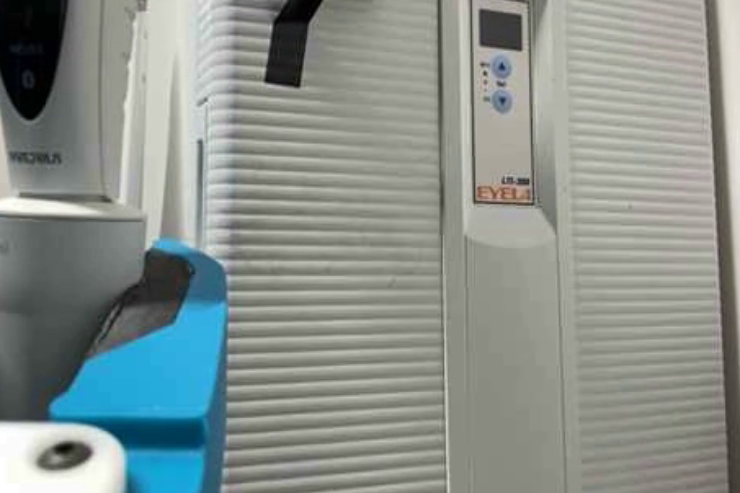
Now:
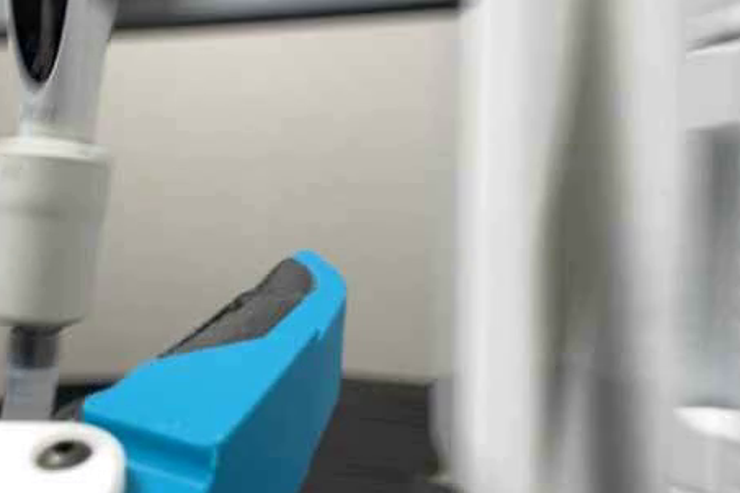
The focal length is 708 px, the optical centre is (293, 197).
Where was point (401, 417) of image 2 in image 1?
hidden
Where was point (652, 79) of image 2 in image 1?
[186, 131]
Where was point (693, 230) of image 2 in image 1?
[195, 192]
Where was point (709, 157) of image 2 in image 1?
[197, 156]
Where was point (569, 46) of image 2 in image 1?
[168, 127]
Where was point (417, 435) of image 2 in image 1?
hidden
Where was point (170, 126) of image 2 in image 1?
out of view
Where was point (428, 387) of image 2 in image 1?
hidden
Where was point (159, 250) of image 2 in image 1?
out of view
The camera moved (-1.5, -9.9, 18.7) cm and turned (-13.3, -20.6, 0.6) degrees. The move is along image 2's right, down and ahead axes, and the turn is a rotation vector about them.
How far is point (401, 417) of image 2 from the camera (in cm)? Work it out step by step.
Match in image 1: hidden, so can't triangulate
Estimated depth ≈ 67.2 cm
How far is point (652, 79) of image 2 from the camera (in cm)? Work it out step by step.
Match in image 1: (186, 131)
Lens distortion: small
Without the rotation = (186, 131) rotated by (13.3, 20.6, -0.6) degrees = (444, -45)
Parallax in x = 444 - 652 = -208 px
Pixels from centre = 444 - 293 = 151 px
Depth = (focal length × move right - pixels from centre × move ahead) / parallax = (708 × (-1.5) - 151 × 18.7) / (-208) = (-1062 - 2823.7) / (-208) = -3885.7 / (-208) = 18.7 cm
